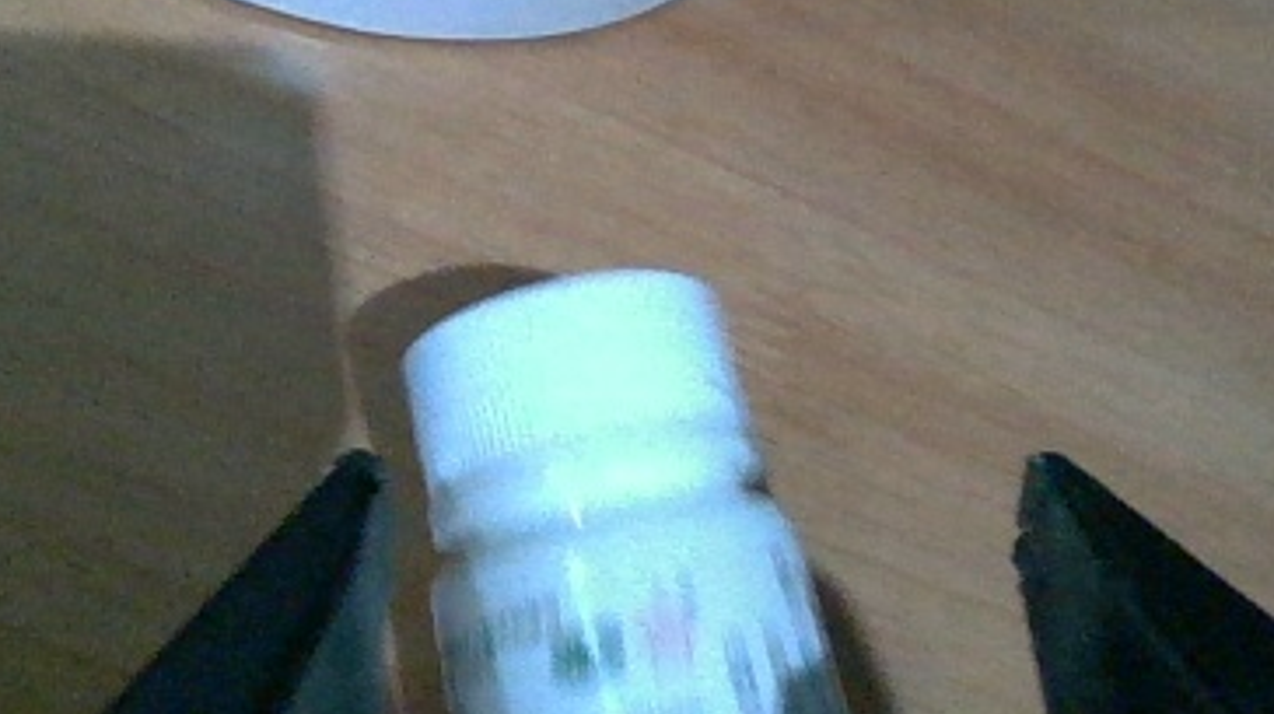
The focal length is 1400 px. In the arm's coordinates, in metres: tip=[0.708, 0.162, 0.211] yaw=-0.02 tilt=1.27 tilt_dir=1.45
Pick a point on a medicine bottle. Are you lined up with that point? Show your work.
Medicine bottle: at (635, 701)
Going straight down, the gripper lands at: (610, 602)
Error right in the image ~ 0.003 m
Error up in the image ~ -0.007 m
Image right, in the arm's axes = (cos(yaw), sin(yaw)) = (cos(-0.02), sin(-0.02)) = (1.000, -0.020)
Image up, in the arm's axes = (-sin(yaw), cos(yaw)) = (0.020, 1.000)
Move = error right * image right + error up * image up = 0.003 * (1.000, -0.020) + (-0.007) * (0.020, 1.000) = (0.003, -0.007) m
Goal = tip + move = (0.708, 0.162) + (0.003, -0.007) = (0.711, 0.155) m
Length of the move = sqrt(0.003**2 + (-0.007)**2) = 0.008 m
Lined up (within 0.02 m)? 0.008 < 0.02, so yes
